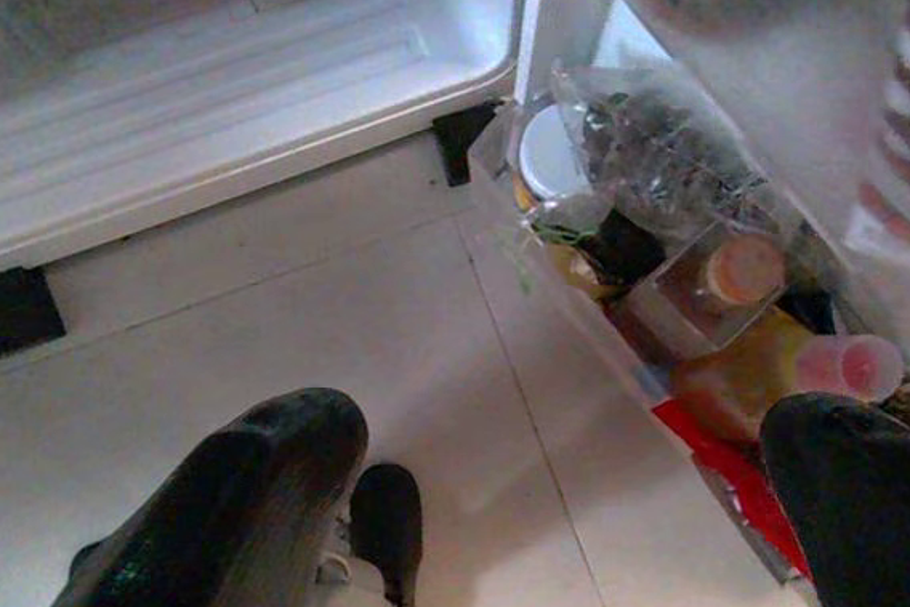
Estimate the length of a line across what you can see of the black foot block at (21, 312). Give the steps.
Actual span ≈ 7.3 cm
Edge pixels: (8, 272), (32, 345)
Span in pixels = √((32 - 8)² + (345 - 272)²) = 77 px
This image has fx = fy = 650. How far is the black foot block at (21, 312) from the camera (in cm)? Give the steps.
Distance from the camera = focal length · actual span / span in pixels = 650 · 7.3 / 77 = 61.6 cm
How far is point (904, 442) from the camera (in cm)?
7.6
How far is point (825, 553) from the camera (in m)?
0.085
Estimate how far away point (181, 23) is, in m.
0.575
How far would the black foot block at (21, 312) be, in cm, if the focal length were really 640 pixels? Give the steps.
Distance from the camera = focal length · actual span / span in pixels = 640 · 7.3 / 77 = 60.7 cm
